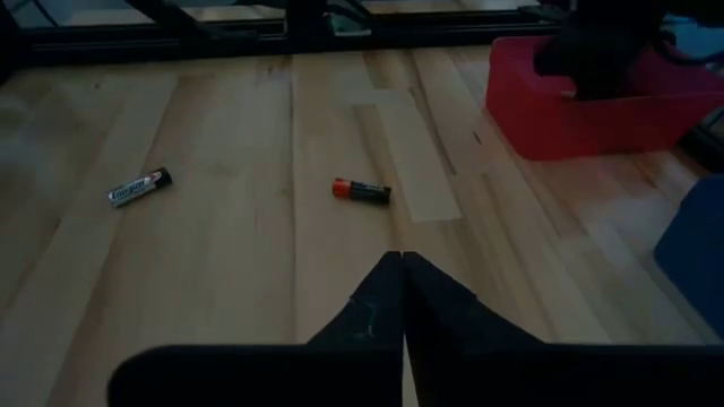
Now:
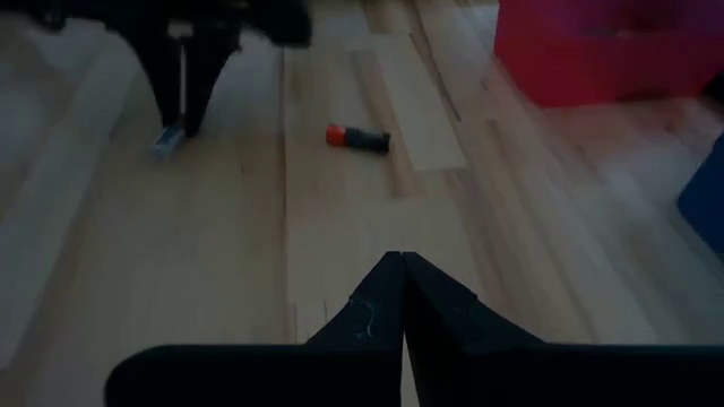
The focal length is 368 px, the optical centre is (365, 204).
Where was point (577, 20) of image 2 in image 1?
[562, 79]
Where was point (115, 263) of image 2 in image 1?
[139, 312]
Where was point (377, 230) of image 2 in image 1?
hidden
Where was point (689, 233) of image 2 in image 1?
[666, 283]
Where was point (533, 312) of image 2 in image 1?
hidden
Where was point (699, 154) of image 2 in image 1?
[675, 206]
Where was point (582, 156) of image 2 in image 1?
[567, 208]
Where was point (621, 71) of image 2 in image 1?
[601, 130]
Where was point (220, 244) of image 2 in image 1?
[235, 294]
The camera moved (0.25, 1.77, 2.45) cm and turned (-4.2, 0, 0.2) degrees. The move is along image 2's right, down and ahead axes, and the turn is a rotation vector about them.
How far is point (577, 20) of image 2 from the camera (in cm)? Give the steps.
Same point in image 1: (562, 79)
Lens distortion: small
Corrected for the turn = (562, 79) rotated by (4.2, 0, -0.2) degrees = (567, 47)
Shift in y = 47 - 20 = 27 px
Pixels from centre = 47 - 204 = -157 px
Depth = (focal length × move down - pixels from centre × move ahead) / shift = (368 × 1.77 - (-157) × 2.45) / 27 = (651.36 - (-384.65)) / 27 = 1036.01 / 27 = 38.4 cm
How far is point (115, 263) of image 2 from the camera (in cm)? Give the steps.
Same point in image 1: (139, 312)
Lens distortion: small
Corrected for the turn = (139, 312) rotated by (4.2, 0, -0.2) degrees = (144, 284)
Shift in x = 144 - 115 = 29 px
Pixels from centre = 144 - 365 = -221 px
Depth = (focal length × move right - pixels from centre × move ahead) / shift = (368 × 0.25 - (-221) × 2.45) / 29 = (92 - (-541.45)) / 29 = 633.45 / 29 = 21.8 cm
